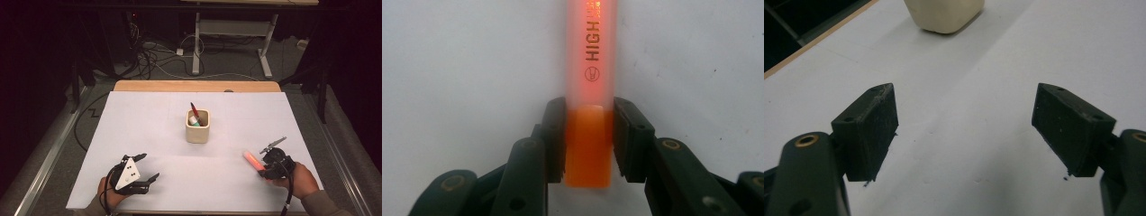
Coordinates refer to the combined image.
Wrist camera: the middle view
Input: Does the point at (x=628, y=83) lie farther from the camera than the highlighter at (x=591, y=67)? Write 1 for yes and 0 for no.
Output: 1
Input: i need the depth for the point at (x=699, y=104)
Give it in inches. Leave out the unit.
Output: 4.4
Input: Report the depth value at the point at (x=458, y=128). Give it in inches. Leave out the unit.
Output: 4.4
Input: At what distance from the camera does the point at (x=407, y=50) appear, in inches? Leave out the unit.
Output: 4.4
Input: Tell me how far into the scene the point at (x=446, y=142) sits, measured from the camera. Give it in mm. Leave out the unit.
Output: 112
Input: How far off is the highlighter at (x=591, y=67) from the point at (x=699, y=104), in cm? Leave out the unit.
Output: 7.2
